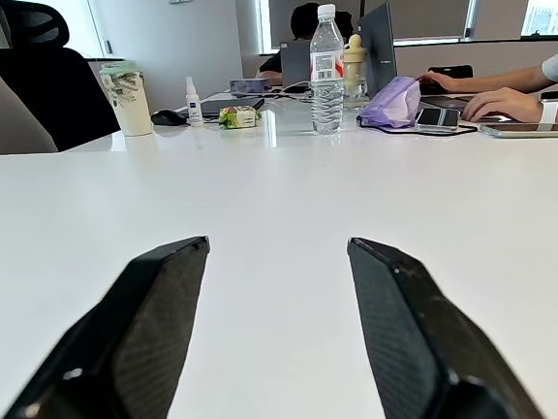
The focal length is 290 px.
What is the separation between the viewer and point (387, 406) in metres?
0.066

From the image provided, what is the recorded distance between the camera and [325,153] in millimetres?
521

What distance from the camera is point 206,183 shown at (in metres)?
0.425

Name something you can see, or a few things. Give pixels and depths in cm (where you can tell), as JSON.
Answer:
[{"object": "cup", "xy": [128, 99], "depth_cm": 67.8}, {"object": "black chair", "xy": [43, 76]}, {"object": "water bottle", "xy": [325, 70]}, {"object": "small spray bottle", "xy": [195, 100], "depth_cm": 77.2}, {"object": "purple mask", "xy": [391, 104], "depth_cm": 63.9}]

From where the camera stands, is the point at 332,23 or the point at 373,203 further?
the point at 332,23

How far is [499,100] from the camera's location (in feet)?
2.074

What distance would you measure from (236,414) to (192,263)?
0.093m

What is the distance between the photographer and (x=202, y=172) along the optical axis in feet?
1.548

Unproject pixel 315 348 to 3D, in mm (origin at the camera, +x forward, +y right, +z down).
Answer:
(162, 21, 80)

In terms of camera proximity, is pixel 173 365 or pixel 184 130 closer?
pixel 173 365

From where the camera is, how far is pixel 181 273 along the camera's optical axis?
8.0cm

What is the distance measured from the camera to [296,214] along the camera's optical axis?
320mm

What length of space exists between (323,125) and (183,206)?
0.389 meters

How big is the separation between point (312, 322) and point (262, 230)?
5.12 inches

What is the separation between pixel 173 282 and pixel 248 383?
0.337 ft

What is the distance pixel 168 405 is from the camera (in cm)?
6.7

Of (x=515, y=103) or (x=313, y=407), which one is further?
(x=515, y=103)

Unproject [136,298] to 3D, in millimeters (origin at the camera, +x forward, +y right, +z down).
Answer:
(62, -30, 19)
